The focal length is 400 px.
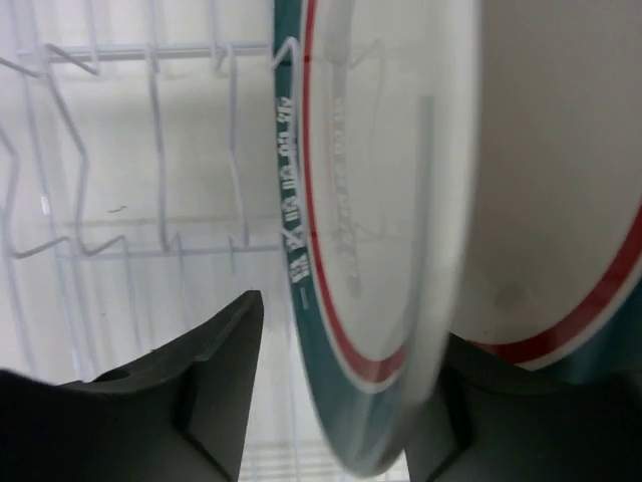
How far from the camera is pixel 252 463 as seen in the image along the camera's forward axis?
0.286m

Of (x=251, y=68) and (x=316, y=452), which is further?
(x=316, y=452)

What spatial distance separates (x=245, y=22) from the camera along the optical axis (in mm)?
227

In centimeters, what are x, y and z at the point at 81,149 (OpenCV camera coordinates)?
(-15.1, -5.9, 23.9)

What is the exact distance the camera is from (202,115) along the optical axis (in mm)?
237

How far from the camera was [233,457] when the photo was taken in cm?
10.7

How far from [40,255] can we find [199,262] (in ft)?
0.334

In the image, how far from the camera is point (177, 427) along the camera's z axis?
68 millimetres

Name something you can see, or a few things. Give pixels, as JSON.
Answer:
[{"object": "rack wires", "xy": [162, 246]}]

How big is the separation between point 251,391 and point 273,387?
154 millimetres

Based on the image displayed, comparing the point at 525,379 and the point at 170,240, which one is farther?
the point at 170,240

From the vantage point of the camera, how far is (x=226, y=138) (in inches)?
9.44

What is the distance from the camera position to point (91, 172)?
9.51 inches

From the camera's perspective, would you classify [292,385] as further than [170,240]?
Yes

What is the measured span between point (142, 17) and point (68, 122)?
3.00 inches

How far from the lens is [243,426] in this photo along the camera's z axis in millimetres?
117

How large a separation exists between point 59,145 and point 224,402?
8.70 inches

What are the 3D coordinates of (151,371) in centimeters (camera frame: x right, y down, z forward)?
(-3.4, 2.4, 7.6)
